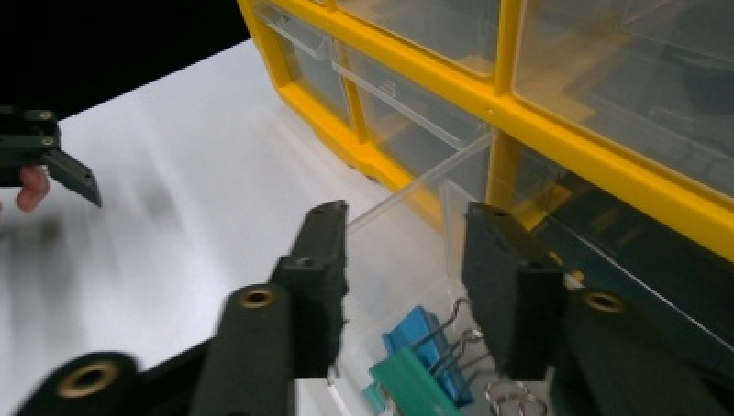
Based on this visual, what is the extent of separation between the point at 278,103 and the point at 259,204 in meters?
0.131

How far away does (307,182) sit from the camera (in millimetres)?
309

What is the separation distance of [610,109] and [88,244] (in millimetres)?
345

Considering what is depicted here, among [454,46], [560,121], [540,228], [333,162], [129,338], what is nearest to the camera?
[560,121]

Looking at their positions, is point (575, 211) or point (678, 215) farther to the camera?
point (575, 211)

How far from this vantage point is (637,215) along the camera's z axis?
21.5 cm

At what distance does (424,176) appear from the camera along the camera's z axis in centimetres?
14.8

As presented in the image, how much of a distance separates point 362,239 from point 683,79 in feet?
0.347

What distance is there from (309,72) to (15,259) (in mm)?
269

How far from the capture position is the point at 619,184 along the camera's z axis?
0.121 metres

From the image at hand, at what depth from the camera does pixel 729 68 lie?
3.56 inches

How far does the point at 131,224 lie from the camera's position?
0.310m

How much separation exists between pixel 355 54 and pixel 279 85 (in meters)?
0.162

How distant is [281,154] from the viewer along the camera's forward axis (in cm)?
33.6

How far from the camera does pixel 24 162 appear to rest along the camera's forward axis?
0.807 feet

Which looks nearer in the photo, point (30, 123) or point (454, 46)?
point (454, 46)

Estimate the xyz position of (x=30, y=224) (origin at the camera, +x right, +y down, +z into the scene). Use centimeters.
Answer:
(-28.0, 1.4, 32.8)

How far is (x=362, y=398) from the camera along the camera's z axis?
199mm

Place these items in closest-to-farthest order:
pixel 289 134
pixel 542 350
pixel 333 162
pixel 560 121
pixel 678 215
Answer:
pixel 542 350 → pixel 678 215 → pixel 560 121 → pixel 333 162 → pixel 289 134

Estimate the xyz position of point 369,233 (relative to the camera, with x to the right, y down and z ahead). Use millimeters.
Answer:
(1, 10, 151)

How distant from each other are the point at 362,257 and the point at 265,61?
257 millimetres

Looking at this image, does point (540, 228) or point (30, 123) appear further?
point (30, 123)

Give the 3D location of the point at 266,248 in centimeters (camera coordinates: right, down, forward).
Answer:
(-6.9, 2.8, 27.3)
